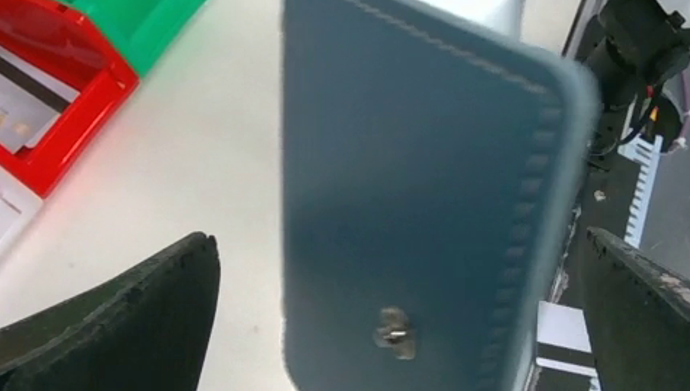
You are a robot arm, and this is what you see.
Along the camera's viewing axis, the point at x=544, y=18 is 676 millimetres out.
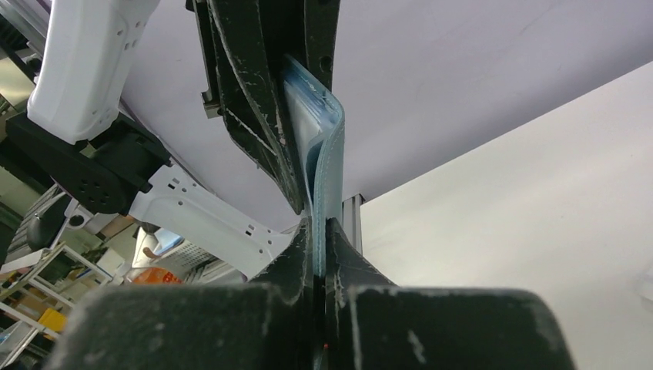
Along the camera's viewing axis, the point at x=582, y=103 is 544 millimetres out.
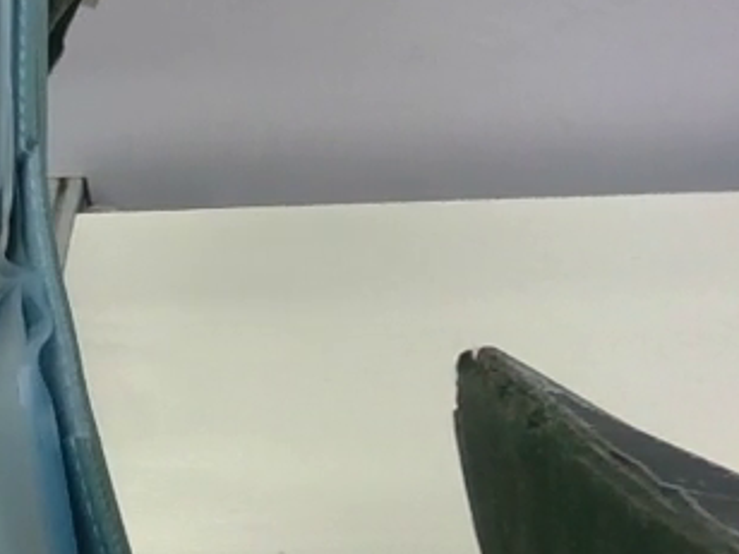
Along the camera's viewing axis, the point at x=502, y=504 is 129 millimetres out.
